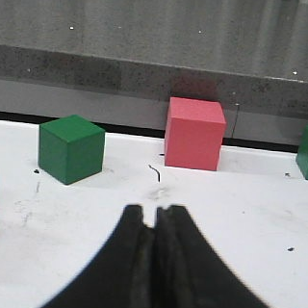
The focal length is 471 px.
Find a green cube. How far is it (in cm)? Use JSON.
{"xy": [71, 148], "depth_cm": 45.2}
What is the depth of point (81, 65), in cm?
55.2
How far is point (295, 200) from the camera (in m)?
0.493
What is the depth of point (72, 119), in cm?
48.8
